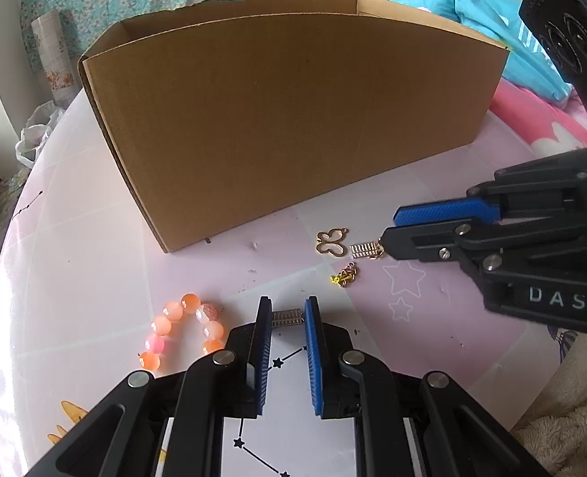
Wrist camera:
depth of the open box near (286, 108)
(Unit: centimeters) Close to 10.9 centimeters.
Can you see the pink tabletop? Yes
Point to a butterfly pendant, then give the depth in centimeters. (331, 243), 15.0 centimeters
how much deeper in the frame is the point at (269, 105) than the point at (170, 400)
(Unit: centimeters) Just about 4.0 centimeters.
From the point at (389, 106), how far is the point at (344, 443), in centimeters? My estimate is 16.8 centimeters.
